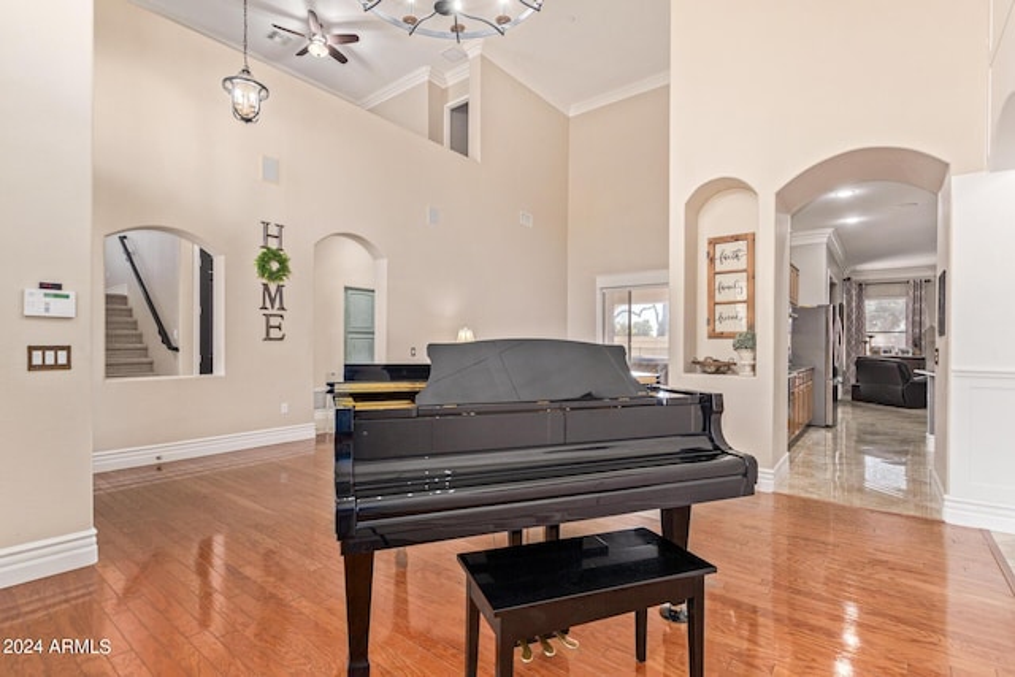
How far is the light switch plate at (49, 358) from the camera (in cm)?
240.8
